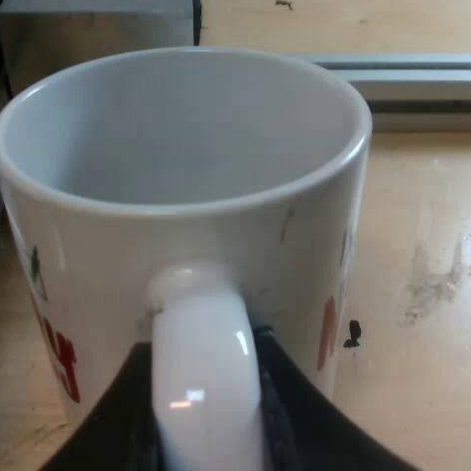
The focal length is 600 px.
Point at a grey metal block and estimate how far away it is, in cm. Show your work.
Location: (95, 25)
Edge pixels: (2, 45), (193, 45)
Apparent size = 193 - 2 = 191 px
Actual size ~ 7.5 cm
Depth = focal length * actual size / apparent size = 600 * 7.5 / 191 = 23.6 cm
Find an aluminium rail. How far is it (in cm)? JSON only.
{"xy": [422, 79], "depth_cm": 29.3}
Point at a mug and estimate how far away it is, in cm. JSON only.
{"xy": [184, 164], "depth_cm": 17.4}
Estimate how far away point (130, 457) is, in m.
0.07
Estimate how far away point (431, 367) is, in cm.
21.0
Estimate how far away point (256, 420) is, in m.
0.09
